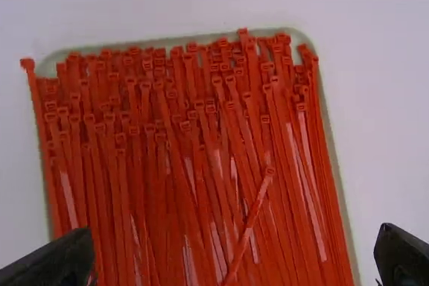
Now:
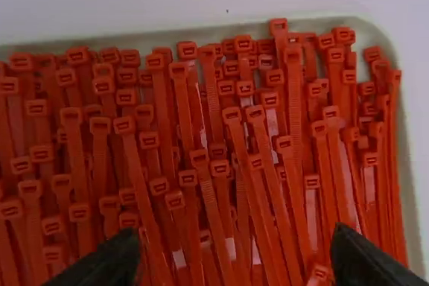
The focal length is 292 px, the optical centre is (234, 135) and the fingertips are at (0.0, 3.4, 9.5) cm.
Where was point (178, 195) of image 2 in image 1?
[187, 123]
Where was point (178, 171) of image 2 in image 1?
[187, 111]
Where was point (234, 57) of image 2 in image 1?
[219, 51]
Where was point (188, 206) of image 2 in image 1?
[192, 129]
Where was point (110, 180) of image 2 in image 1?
[150, 115]
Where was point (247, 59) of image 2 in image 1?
[225, 51]
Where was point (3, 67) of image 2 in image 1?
[97, 56]
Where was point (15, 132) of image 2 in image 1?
[101, 89]
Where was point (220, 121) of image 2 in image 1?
[211, 85]
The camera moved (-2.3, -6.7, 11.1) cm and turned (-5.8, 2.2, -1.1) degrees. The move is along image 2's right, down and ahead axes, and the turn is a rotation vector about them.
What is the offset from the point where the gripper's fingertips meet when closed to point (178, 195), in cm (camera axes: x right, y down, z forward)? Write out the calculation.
In image 1: (187, 123)
Lens distortion: small
With the camera's turn undone = (187, 123) rotated by (5.8, -2.2, 1.1) degrees = (175, 92)
Shift in y = 92 - 195 = -103 px
Pixels from centre = 92 - 135 = -43 px
Depth = (focal length * move down - pixels from centre * move ahead) / shift = (292 * (-6.7) - (-43) * 11.1) / (-103) = (-1956.4 - (-477.3)) / (-103) = -1479.1 / (-103) = 14.4 cm
Right of the camera = (x - centre x) * depth / focal length = (178 - 234) * 14.4 / 292 = -2.8 cm
Down from the camera = (y - centre y) * depth / focal length = (195 - 135) * 14.4 / 292 = 3.0 cm
Offset = (right, down, depth) - fingertips = (-2.8, 3.0, 14.4) - (0.0, 3.4, 9.5) = (-2.8, -0.4, 4.9) cm
Between the fingers? no
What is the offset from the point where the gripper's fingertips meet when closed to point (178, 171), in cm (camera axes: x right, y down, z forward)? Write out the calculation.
In image 1: (187, 111)
Lens distortion: small
With the camera's turn undone = (187, 111) rotated by (5.8, -2.2, 1.1) degrees = (175, 80)
Shift in y = 80 - 171 = -91 px
Pixels from centre = 80 - 135 = -55 px
Depth = (focal length * move down - pixels from centre * move ahead) / shift = (292 * (-6.7) - (-55) * 11.1) / (-91) = (-1956.4 - (-610.5)) / (-91) = -1345.9 / (-91) = 14.8 cm
Right of the camera = (x - centre x) * depth / focal length = (178 - 234) * 14.8 / 292 = -2.8 cm
Down from the camera = (y - centre y) * depth / focal length = (171 - 135) * 14.8 / 292 = 1.8 cm
Offset = (right, down, depth) - fingertips = (-2.8, 1.8, 14.8) - (0.0, 3.4, 9.5) = (-2.8, -1.6, 5.3) cm
Between the fingers? no
